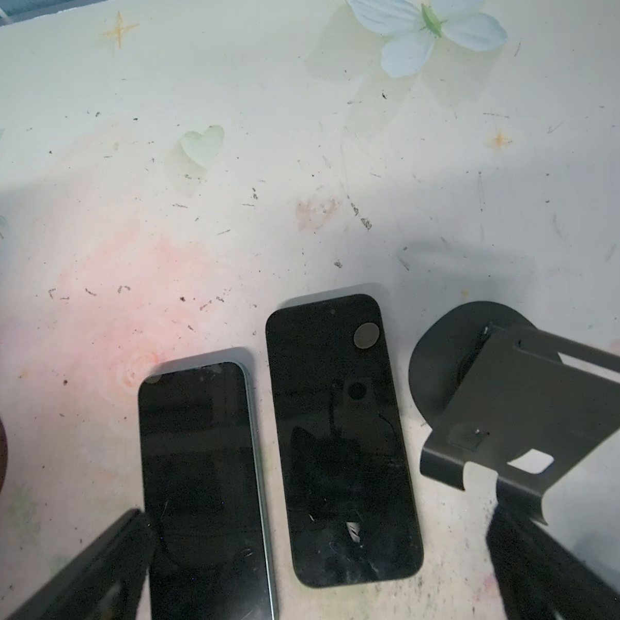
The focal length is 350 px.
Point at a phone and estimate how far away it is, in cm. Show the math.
Position in the image: (341, 446)
Edges: (280, 450), (401, 433)
Span in pixels = sqrt((401 - 280)^2 + (450 - 433)^2) = 122 px
Actual span ≈ 7.1 cm
Distance = focal length * actual span / span in pixels = 350 * 7.1 / 122 = 20.4 cm
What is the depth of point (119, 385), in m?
0.23
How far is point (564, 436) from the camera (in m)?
0.14
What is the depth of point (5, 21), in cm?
33.9
